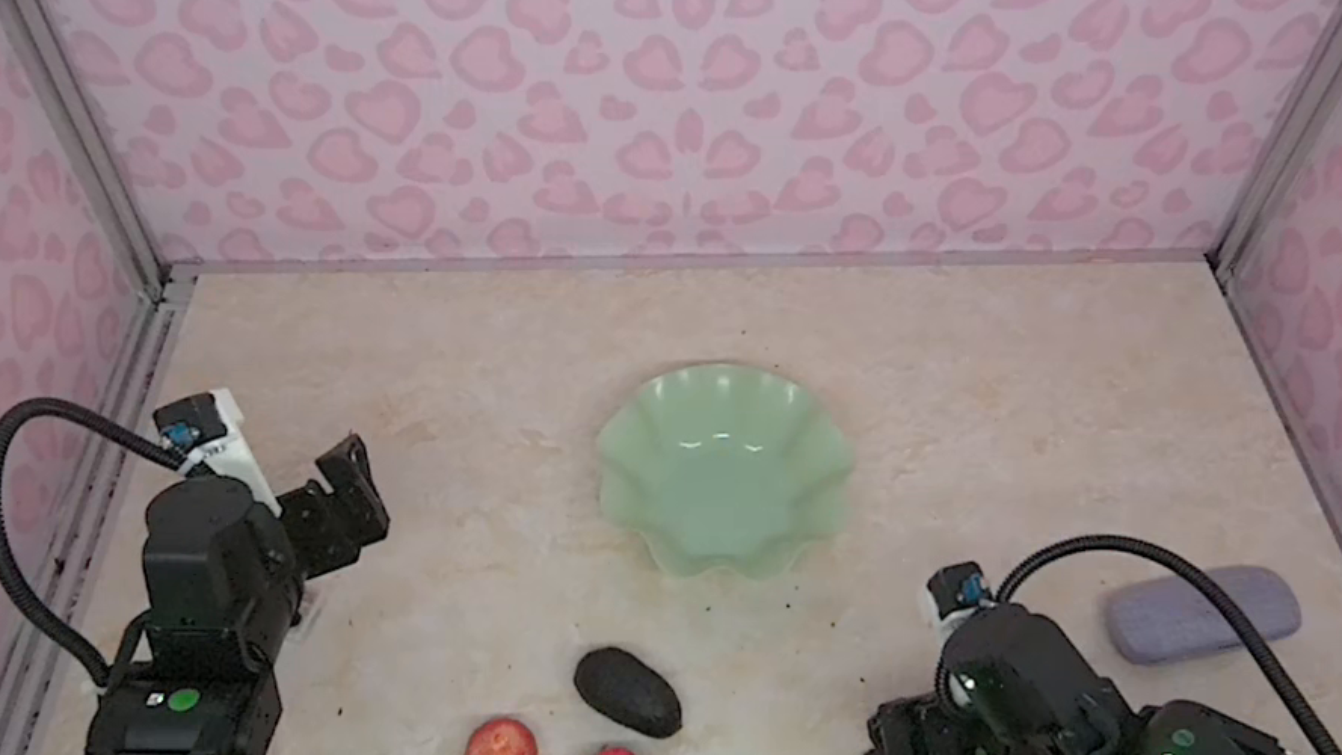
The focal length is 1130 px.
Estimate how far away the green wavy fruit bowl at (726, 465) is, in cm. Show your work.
Edge pixels: (598, 465), (853, 465)
Actual size ≈ 22.9 cm
Size in pixels = 853 - 598 = 255 px
Distance from the camera = focal length * actual size / size in pixels = 1130 * 22.9 / 255 = 101.5 cm
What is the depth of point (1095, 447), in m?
1.079
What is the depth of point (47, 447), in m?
1.087
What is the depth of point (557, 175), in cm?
118.1
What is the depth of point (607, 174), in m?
1.180
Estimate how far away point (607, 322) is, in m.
1.187
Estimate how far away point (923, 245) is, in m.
1.260
